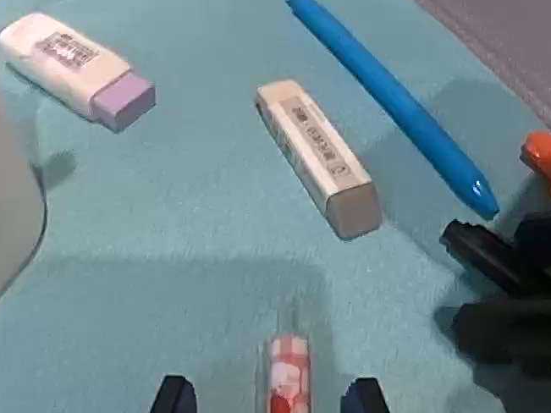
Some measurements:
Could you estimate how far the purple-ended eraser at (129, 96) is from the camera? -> Roughly 16.9 cm
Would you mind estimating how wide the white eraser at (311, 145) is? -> Roughly 1.9 cm
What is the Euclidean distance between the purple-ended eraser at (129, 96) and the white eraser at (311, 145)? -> Roughly 6.7 cm
